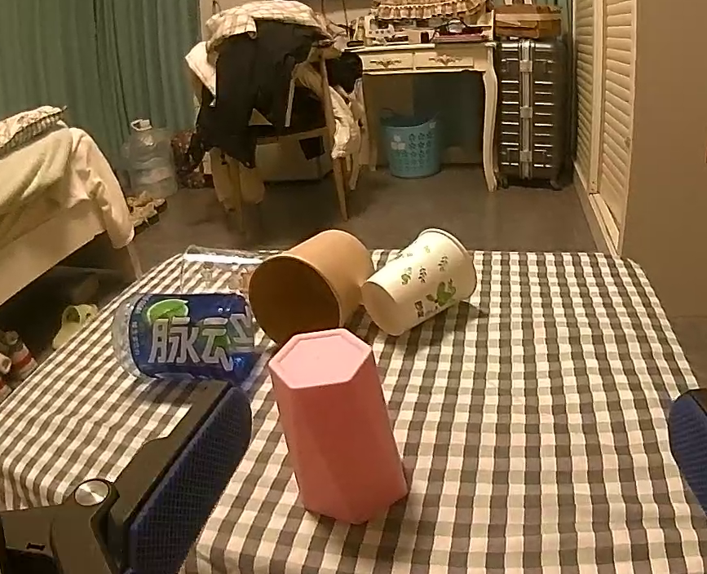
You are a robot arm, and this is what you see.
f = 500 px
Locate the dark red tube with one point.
This image doesn't seem to have a dark red tube in it.
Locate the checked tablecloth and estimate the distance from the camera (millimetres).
(544, 429), 300mm
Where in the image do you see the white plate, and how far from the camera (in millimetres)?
I can't spot any white plate.
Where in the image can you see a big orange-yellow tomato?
I can't spot any big orange-yellow tomato.
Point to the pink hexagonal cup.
(341, 425)
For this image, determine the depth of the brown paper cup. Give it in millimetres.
459mm.
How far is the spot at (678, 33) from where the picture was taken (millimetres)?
862mm.
